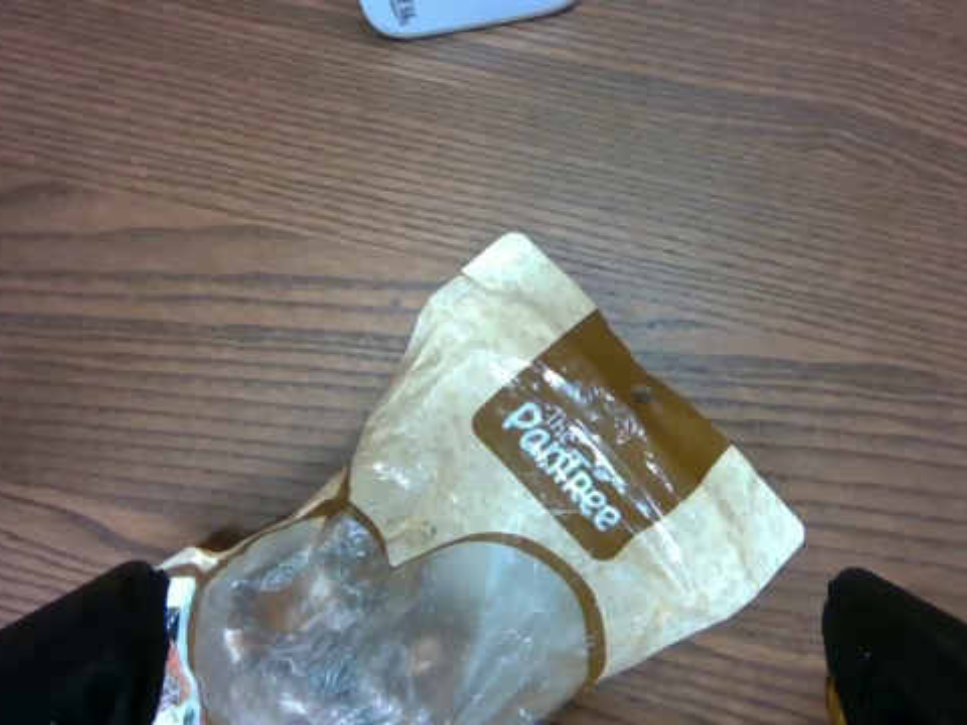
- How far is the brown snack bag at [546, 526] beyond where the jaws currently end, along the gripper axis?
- Around 4 in
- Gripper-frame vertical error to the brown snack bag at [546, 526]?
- Down by 3 in
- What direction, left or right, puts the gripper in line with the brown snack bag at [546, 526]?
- Right
